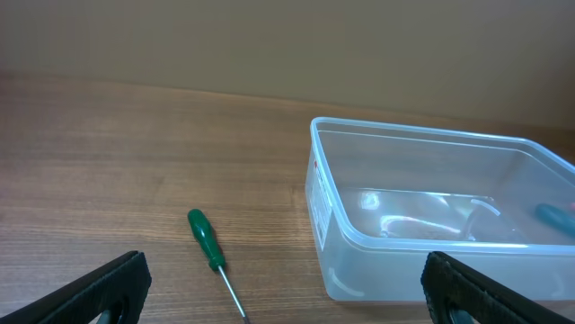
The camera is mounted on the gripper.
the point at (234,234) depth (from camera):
30.6cm
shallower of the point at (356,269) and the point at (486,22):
the point at (356,269)
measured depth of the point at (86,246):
26.7cm
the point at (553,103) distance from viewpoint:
69.2cm
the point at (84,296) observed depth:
6.7cm
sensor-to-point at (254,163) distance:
41.2cm
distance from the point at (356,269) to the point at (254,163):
23.2cm
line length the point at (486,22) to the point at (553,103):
30.8cm
